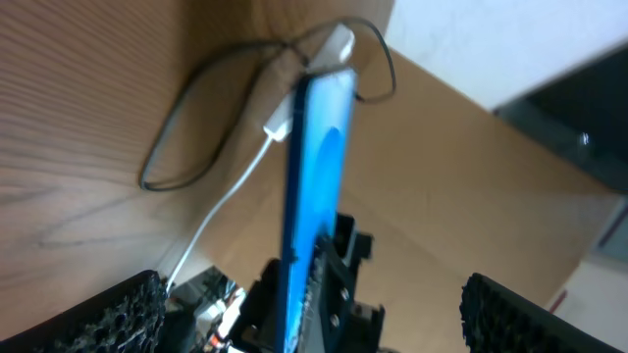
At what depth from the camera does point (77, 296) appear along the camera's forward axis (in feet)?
1.111

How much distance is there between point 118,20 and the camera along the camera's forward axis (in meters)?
0.174

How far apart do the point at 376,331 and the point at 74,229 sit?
0.253m

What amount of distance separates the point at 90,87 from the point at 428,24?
0.747 metres

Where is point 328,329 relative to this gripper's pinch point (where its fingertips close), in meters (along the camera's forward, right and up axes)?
(0.088, 0.008, -0.055)

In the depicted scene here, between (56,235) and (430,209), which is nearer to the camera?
(56,235)

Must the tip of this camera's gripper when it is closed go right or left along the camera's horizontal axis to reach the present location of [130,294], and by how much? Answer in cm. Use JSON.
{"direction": "left", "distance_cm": 4.5}

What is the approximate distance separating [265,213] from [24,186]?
76.6 centimetres

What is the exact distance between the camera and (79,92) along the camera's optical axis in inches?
7.20

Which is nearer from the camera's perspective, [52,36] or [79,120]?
[52,36]

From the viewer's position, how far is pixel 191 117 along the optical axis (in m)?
0.307

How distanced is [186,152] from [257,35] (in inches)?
5.63

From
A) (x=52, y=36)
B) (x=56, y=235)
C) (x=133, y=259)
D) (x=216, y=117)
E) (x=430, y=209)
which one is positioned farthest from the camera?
(x=430, y=209)

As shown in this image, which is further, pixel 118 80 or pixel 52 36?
pixel 118 80

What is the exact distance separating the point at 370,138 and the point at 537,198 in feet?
1.520

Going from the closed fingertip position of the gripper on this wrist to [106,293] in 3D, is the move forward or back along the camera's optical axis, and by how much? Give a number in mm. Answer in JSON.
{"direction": "back", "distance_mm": 21}

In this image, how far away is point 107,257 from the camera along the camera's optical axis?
34.0cm

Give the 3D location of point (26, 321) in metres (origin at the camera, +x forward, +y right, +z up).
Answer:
(0.285, -0.262, -0.131)

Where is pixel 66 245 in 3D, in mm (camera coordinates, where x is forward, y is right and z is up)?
(264, -210, -58)

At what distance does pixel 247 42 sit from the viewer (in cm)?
30.8

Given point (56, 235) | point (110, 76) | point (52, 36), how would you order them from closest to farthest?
point (52, 36) < point (110, 76) < point (56, 235)

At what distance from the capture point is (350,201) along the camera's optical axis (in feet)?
2.950

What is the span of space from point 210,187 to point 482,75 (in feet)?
2.302

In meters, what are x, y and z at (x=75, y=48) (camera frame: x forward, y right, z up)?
(0.164, -0.126, 0.067)

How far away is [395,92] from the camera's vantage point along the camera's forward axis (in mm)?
905

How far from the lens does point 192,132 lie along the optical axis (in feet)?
1.077

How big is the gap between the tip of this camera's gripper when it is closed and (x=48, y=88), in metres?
0.175
